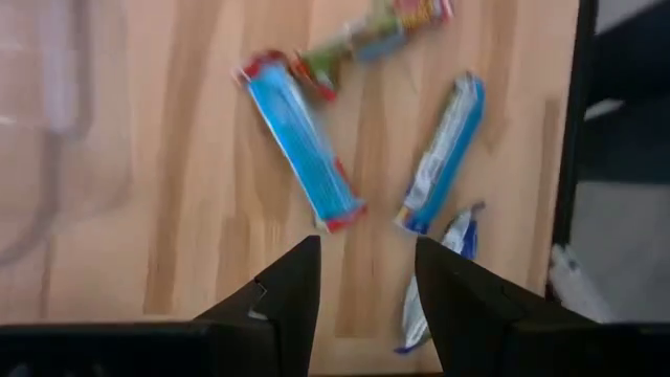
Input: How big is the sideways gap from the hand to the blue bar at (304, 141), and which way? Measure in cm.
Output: left by 3.3 cm
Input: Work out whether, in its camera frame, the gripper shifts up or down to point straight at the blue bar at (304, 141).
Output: up
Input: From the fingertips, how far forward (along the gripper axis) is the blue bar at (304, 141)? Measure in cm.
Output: 12.2 cm
